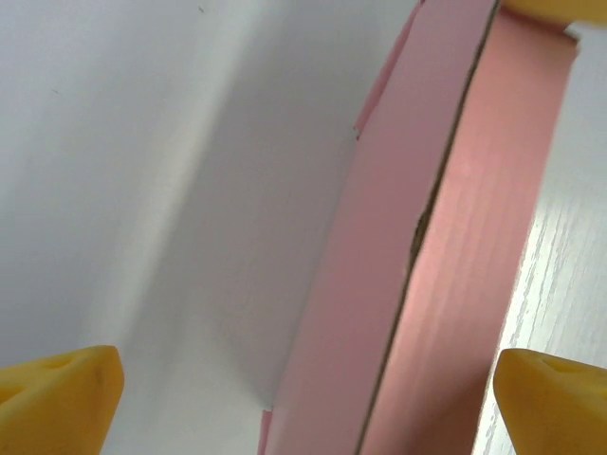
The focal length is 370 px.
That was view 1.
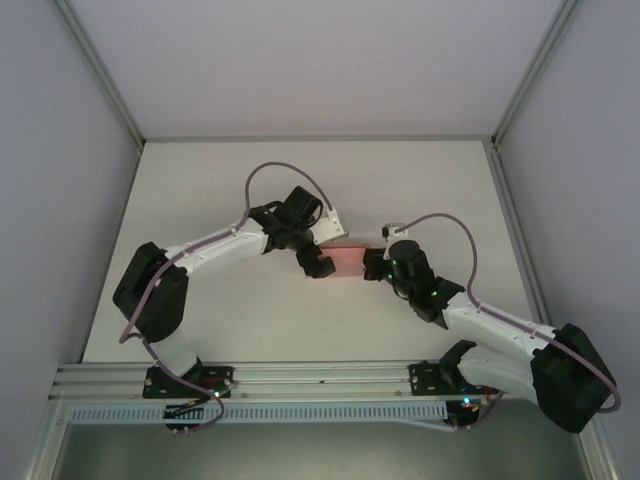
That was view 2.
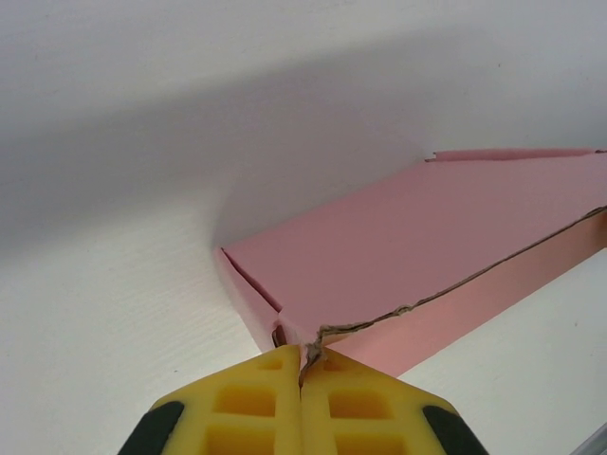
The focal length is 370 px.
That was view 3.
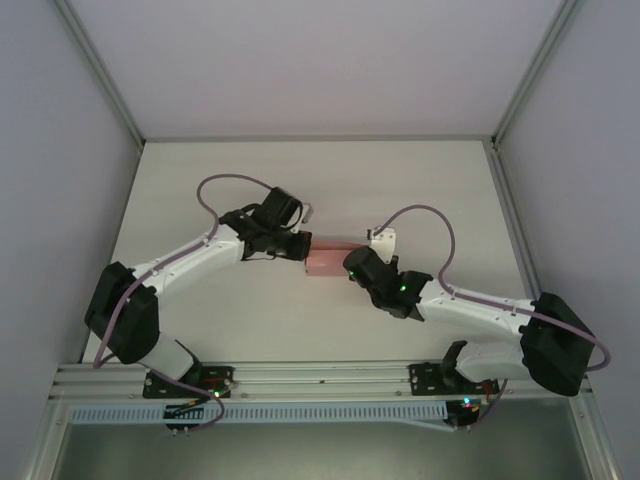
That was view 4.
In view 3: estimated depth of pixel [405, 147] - 9.4 inches
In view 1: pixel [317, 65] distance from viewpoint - 7.9 inches
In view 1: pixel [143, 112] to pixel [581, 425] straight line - 8.6 inches
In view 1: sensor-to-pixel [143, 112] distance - 8.1 inches
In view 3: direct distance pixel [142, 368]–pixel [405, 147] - 7.8 inches
